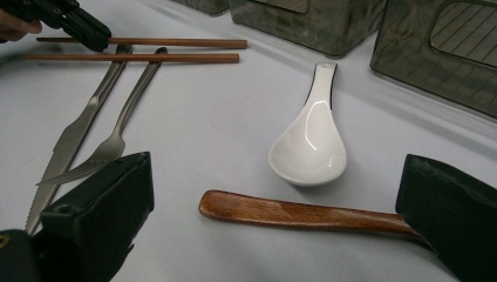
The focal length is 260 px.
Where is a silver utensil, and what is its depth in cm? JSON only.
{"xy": [109, 150], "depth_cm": 18.6}
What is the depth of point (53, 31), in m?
0.365
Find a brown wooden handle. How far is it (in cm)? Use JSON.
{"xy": [225, 206], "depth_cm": 13.9}
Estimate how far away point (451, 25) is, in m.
0.224
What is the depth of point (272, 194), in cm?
14.5
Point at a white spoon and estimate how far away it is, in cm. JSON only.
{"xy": [307, 154], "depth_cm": 14.6}
